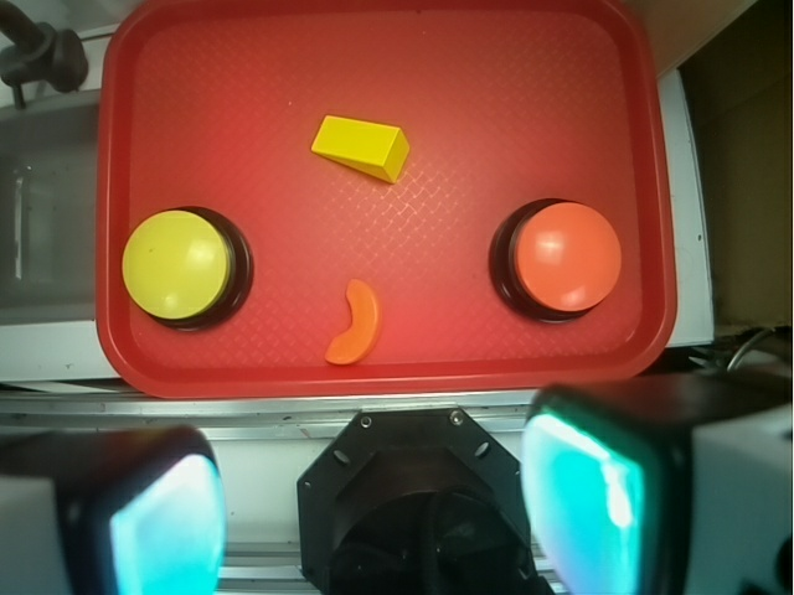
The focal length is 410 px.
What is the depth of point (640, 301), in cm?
28.9
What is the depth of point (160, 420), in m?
0.279
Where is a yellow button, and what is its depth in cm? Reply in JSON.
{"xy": [178, 263], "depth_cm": 25.1}
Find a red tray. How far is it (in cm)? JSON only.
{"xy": [495, 149], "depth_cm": 29.4}
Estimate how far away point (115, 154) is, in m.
0.283
